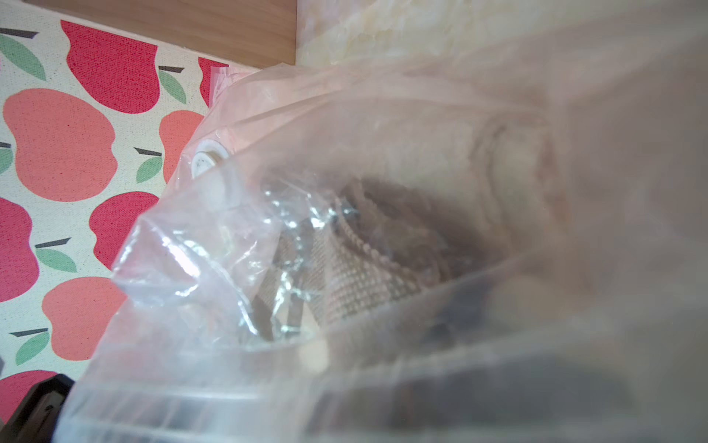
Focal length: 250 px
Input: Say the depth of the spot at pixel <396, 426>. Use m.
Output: ~0.060 metres
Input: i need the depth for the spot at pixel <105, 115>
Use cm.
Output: ~48.6 centimetres
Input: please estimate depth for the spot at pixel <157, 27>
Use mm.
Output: ~209 millimetres
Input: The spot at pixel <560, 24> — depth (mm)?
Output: ~99 millimetres
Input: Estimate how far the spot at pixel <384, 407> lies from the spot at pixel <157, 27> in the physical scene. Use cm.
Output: ~31.2 centimetres
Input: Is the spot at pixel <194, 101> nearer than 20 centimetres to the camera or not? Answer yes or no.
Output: no
